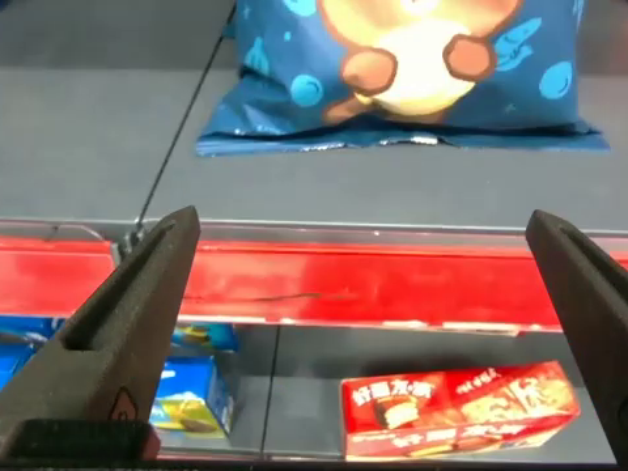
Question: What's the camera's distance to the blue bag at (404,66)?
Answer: About 169 mm

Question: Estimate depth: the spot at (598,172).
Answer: About 194 mm

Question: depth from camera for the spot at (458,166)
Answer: About 200 mm

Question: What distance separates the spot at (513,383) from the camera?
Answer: About 420 mm

